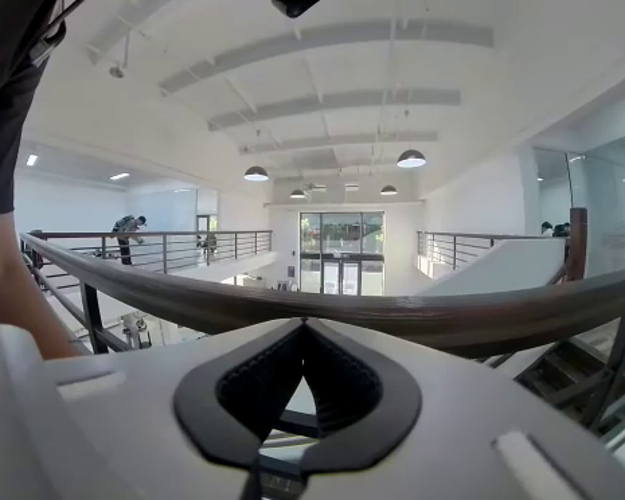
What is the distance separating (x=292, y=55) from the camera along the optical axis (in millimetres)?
1645

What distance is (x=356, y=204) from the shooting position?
17.425ft

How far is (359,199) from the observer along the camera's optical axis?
5377 mm

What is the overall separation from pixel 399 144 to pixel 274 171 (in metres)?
3.266

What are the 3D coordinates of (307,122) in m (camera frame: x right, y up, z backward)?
(-0.091, 2.256, -3.210)

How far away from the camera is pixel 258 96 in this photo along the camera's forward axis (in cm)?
251.4

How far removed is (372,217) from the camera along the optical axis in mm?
5421

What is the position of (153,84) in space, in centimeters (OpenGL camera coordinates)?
(-222.3, 224.4, -183.0)

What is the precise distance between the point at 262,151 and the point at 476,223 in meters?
4.259

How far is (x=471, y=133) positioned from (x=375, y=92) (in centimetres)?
154.7

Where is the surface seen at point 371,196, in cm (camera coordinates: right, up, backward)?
(162.3, 143.2, -531.2)

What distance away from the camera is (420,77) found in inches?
77.73

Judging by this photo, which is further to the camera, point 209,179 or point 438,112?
point 209,179

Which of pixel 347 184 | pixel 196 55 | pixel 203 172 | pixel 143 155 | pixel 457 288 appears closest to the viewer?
pixel 457 288

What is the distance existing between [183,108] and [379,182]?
191.11 inches

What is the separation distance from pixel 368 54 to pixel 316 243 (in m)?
4.631

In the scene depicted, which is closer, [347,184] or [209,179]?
[209,179]

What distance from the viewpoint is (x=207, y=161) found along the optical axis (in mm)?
3392

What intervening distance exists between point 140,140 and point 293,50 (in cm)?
233.8

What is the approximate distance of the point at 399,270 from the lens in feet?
17.685

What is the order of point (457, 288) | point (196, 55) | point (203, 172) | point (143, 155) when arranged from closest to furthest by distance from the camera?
point (457, 288) < point (196, 55) < point (143, 155) < point (203, 172)

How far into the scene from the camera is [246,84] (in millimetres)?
2217

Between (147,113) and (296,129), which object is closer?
(147,113)
